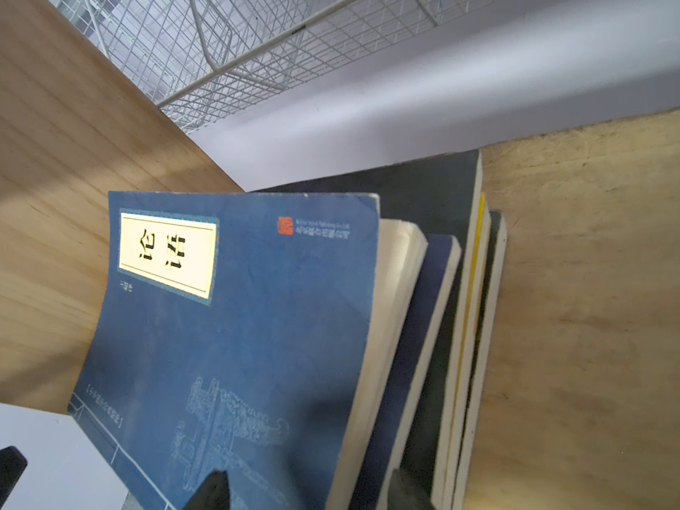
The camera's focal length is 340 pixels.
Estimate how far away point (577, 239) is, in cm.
14.5
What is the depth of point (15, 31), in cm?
17.8
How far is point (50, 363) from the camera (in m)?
0.202
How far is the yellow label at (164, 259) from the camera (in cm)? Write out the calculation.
True span: about 3.1 cm
Opposite edges: (162, 284), (170, 218)
Span in the image = sqrt((170 - 162)^2 + (284 - 218)^2) = 66 px
Depth = focal length * true span / span in the image = 340 * 3.1 / 66 = 16.0 cm
